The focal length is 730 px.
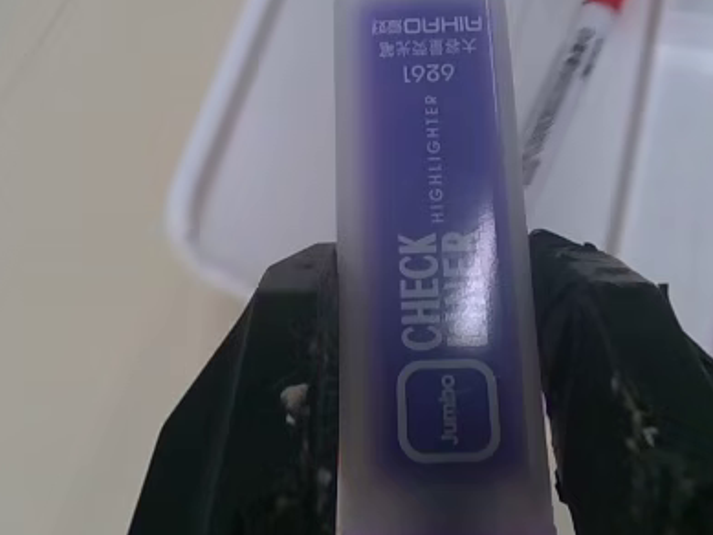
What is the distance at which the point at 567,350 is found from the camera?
0.085 meters

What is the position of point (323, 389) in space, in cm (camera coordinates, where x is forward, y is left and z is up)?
(7.5, 0.3, -1.2)

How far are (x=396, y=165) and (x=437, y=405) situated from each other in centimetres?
3.2

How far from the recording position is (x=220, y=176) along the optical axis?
0.585ft

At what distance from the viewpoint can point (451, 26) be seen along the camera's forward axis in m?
0.104

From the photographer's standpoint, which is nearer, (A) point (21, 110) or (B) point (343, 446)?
(B) point (343, 446)

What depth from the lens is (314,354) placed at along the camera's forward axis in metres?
0.075

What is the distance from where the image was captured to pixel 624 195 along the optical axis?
0.230m

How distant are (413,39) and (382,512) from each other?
0.065 m

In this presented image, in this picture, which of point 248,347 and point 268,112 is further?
point 268,112

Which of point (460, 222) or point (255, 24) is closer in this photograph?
point (460, 222)

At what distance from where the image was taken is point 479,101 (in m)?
0.101

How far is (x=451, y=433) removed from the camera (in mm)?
86

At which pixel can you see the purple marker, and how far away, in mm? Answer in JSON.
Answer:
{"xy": [429, 310], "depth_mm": 91}

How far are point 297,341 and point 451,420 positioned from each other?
0.073 feet

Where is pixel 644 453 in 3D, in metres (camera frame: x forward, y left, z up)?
(0.065, -0.026, -0.016)

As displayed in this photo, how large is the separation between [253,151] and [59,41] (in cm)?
18.1

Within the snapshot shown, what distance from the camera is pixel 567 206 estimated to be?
23.3 centimetres
